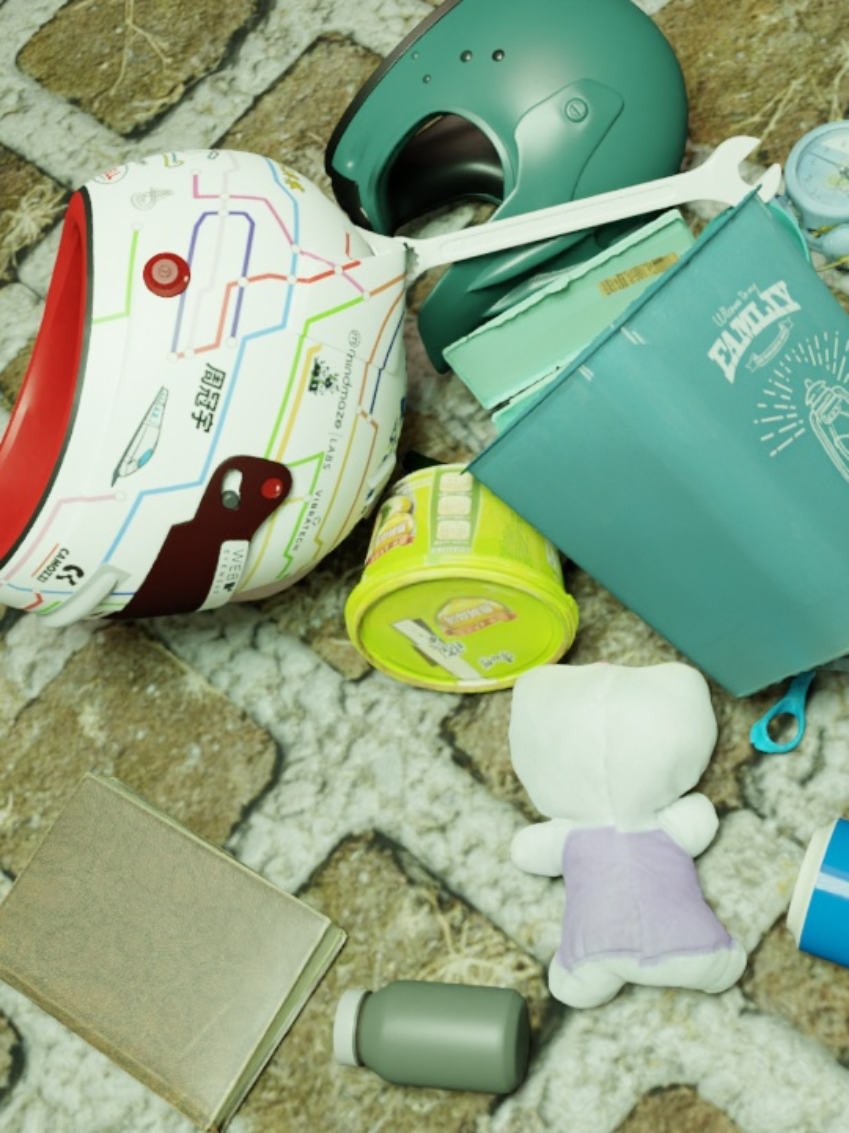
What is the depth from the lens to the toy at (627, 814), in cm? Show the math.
Edges: (562, 665), (604, 1004)
True size across the view ≈ 20.5 cm
Apparent size = √((604 − 562)² + (1004 − 665)²) = 342 px
Focal length ≈ 1440 px
Distance from the camera = focal length × true size ÷ apparent size = 1440 × 20.5 ÷ 342 = 86.3 cm
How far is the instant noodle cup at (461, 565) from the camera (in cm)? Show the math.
Edges: (344, 611), (579, 611)
True size across the view ≈ 15.1 cm
Apparent size = 579 − 344 = 235 px
Distance from the camera = focal length × true size ÷ apparent size = 1440 × 15.1 ÷ 235 = 92.5 cm
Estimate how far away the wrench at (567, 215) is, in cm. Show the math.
Edges: (407, 250), (781, 167)
True size across the view ≈ 25.3 cm
Apparent size = √((781 − 407)² + (250 − 167)²) = 383 px
Distance from the camera = focal length × true size ÷ apparent size = 1440 × 25.3 ÷ 383 = 95.1 cm
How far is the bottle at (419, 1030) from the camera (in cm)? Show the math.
Edges: (332, 1027), (530, 1044)
True size across the view ≈ 11.7 cm
Apparent size = √((530 − 332)² + (1044 − 1027)²) = 199 px
Distance from the camera = focal length × true size ÷ apparent size = 1440 × 11.7 ÷ 199 = 84.7 cm
